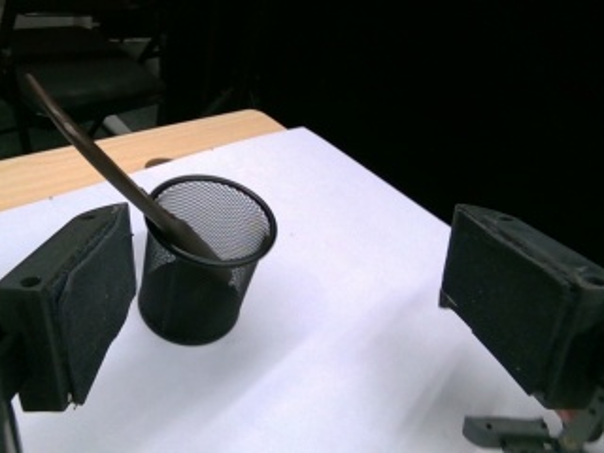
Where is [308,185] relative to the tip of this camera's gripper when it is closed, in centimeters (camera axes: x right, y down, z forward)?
(0.8, -5.4, 41.4)

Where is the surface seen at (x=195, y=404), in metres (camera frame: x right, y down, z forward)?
(-0.073, 0.122, 0.274)

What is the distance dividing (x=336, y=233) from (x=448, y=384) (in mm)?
189

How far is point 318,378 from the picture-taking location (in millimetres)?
324

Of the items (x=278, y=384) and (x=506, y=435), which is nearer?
(x=506, y=435)

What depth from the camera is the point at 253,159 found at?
0.527 m

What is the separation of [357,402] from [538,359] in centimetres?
26.4

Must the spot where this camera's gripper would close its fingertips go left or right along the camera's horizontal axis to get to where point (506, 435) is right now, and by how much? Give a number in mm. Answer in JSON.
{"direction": "right", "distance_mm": 113}

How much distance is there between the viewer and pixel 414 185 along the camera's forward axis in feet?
4.333

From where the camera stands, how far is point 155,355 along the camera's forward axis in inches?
11.42

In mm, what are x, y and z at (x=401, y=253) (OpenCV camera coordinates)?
(113, 32, 486)

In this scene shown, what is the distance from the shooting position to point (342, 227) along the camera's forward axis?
0.485 metres

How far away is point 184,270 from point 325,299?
0.173m

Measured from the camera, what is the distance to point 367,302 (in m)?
0.406

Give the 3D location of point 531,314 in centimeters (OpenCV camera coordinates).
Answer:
(4.4, 1.7, 8.2)

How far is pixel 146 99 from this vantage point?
3.525 feet

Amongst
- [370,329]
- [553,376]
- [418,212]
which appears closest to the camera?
[553,376]

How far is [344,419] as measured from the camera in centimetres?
30.6

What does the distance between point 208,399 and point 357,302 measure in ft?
0.578

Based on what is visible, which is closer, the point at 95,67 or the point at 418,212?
the point at 418,212

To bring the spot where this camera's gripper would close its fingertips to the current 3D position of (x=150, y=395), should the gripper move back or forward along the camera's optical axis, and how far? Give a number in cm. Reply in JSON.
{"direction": "forward", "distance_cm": 15.6}

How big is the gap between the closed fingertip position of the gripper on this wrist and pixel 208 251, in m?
0.165

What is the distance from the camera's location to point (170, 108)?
158.2 cm

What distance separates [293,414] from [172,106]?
1512 mm

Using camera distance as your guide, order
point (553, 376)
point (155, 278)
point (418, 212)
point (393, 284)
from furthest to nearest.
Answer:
point (418, 212), point (393, 284), point (155, 278), point (553, 376)

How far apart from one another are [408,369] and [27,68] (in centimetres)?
103.9
